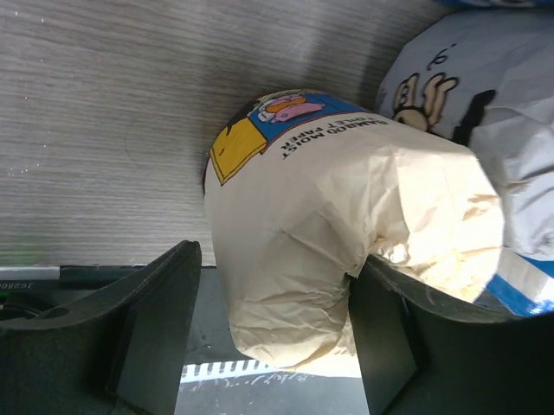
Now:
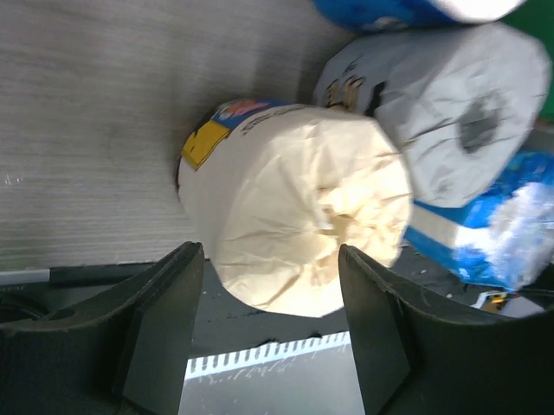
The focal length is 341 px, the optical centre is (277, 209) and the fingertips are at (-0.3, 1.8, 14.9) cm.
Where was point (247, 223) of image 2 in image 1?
[275, 281]
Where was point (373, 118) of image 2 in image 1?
[470, 146]
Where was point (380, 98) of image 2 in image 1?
[482, 114]
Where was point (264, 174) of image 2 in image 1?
[305, 221]
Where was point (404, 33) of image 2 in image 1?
[528, 14]
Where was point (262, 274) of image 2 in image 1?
[288, 343]
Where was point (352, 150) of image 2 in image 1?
[435, 195]
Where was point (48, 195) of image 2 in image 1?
[55, 190]
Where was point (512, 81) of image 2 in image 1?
out of view
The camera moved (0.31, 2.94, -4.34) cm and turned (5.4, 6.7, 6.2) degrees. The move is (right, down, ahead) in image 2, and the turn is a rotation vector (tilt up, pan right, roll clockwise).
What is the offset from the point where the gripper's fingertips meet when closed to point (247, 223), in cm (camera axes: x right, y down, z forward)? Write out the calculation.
In image 1: (275, 281)
Lens distortion: small
Corrected for the turn = (275, 281) rotated by (-5.4, -6.7, -6.2) degrees = (244, 318)
Disparity in y = 318 - 223 = 95 px
Pixels from centre = 318 - 209 = 109 px
Depth = (focal length · move down - pixels from centre · move ahead) / disparity = (341 · 2.94 - 109 · (-4.34)) / 95 = (1002.54 - (-473.06)) / 95 = 1475.6 / 95 = 15.5 cm
Right of the camera = (x - centre x) · depth / focal length = (247 - 277) · 15.5 / 341 = -1.4 cm
Down from the camera = (y - centre y) · depth / focal length = (223 - 209) · 15.5 / 341 = 0.6 cm
From the fingertips = (right, down, depth) - fingertips = (-1.4, 0.6, 15.5) - (-0.3, 1.8, 14.9) = (-1.1, -1.2, 0.6) cm
Is that point where the fingertips would close? maybe
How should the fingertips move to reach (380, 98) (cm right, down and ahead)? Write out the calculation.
In image 1: (482, 114)
Lens distortion: small
Corrected for the turn = (482, 114) rotated by (-5.4, -6.7, -6.2) degrees = (419, 135)
Disparity in x = 419 - 380 = 39 px
Pixels from centre = 419 - 277 = 142 px
Depth = (focal length · move right - pixels from centre · move ahead) / disparity = (341 · 0.31 - 142 · (-4.34)) / 39 = (105.71 - (-616.28)) / 39 = 721.99 / 39 = 18.5 cm
Right of the camera = (x - centre x) · depth / focal length = (380 - 277) · 18.5 / 341 = 5.6 cm
Down from the camera = (y - centre y) · depth / focal length = (98 - 209) · 18.5 / 341 = -6.0 cm
From the fingertips = (right, down, depth) - fingertips = (5.6, -6.0, 18.5) - (-0.3, 1.8, 14.9) = (5.9, -7.8, 3.6) cm
Is that point where the fingertips would close? no
